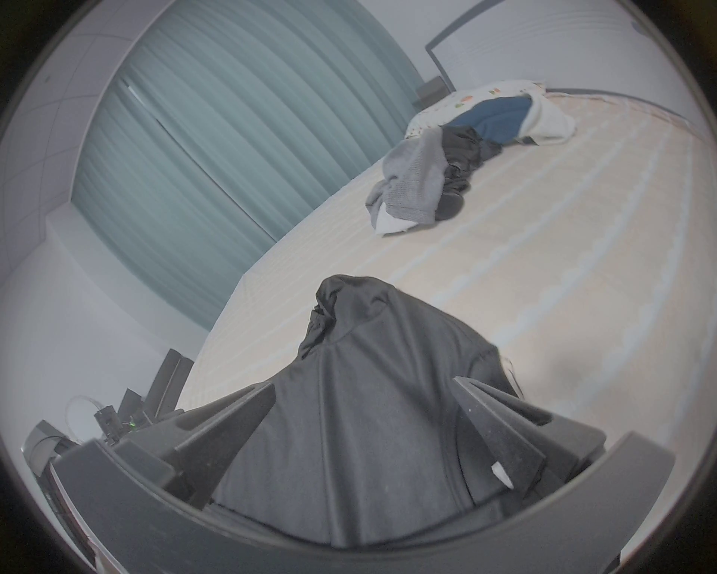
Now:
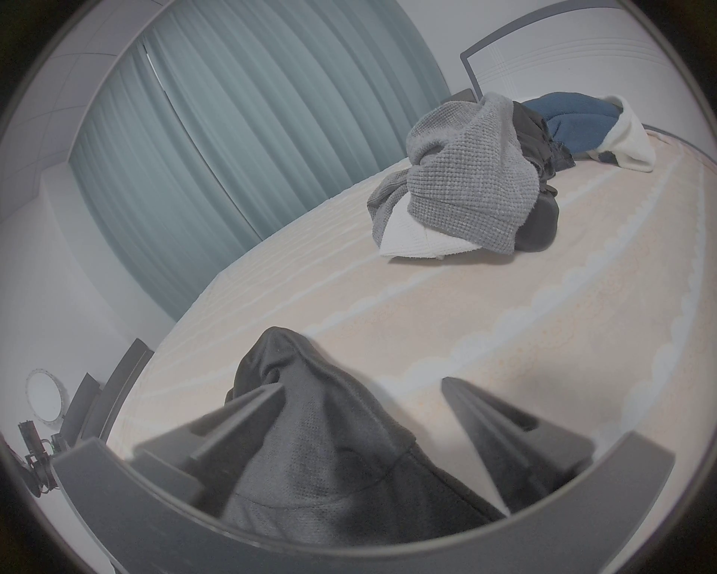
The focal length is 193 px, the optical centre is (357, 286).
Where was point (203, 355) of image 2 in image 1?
[272, 319]
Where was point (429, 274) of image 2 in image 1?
[400, 238]
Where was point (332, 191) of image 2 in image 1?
[331, 187]
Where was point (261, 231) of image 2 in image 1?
[273, 233]
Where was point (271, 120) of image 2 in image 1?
[265, 133]
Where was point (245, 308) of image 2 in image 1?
[295, 284]
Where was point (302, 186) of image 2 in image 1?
[304, 187]
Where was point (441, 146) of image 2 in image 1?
[397, 176]
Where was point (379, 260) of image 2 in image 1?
[377, 236]
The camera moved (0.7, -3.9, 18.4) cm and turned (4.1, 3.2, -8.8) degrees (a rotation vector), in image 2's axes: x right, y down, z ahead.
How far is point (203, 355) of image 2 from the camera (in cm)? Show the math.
In image 1: (272, 319)
Lens distortion: too large to triangulate
Depth by eye: about 26.8 cm
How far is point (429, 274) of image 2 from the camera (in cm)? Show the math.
In image 1: (400, 238)
Lens distortion: small
With the camera's turn undone = (400, 238) rotated by (-4.1, -3.2, 8.8) degrees = (394, 259)
Shift in x = 394 - 429 = -35 px
Pixels from centre = 394 - 357 = 37 px
Depth = (focal length * move right - pixels from centre * move ahead) / shift = (193 * 0.7 - 37 * 18.4) / (-35) = (135.1 - 680.8) / (-35) = -545.7 / (-35) = 15.6 cm
